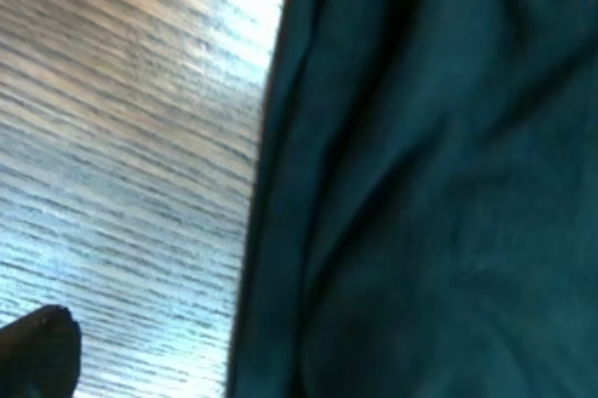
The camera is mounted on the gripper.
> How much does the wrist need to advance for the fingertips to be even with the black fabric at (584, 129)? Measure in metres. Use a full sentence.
Projected onto the approach axis, the distance from the fingertips to the black fabric at (584, 129) comes to 0.086 metres.
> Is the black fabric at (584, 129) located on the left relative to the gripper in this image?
No.
